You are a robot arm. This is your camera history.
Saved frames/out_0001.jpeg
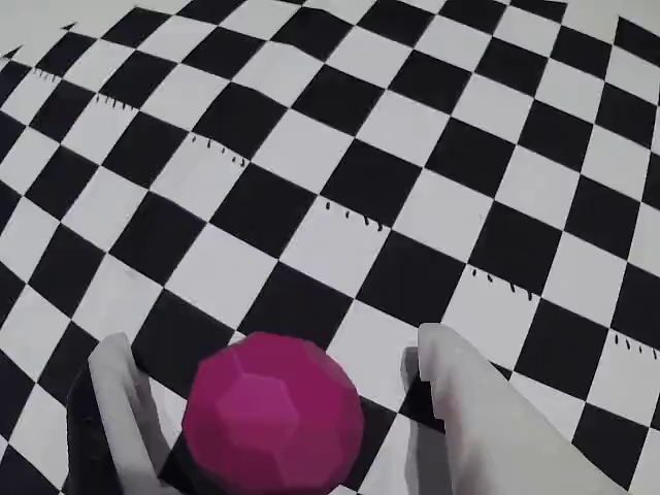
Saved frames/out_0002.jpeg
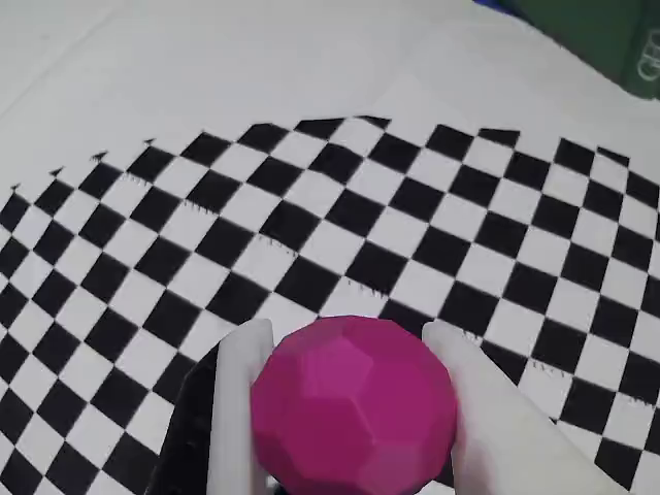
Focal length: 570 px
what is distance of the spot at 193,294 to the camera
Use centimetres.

21.5 cm

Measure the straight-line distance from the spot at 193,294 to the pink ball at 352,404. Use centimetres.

15.6 cm

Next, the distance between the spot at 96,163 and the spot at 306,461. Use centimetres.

23.3 cm

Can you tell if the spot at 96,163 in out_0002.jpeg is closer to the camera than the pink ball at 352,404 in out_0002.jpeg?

No

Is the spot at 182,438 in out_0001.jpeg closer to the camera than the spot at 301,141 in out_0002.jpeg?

Yes

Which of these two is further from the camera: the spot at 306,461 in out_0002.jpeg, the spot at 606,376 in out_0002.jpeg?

The spot at 606,376 in out_0002.jpeg

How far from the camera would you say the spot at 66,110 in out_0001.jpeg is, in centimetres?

15.0 cm

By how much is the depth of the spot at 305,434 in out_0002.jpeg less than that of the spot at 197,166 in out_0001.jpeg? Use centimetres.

6.5 cm

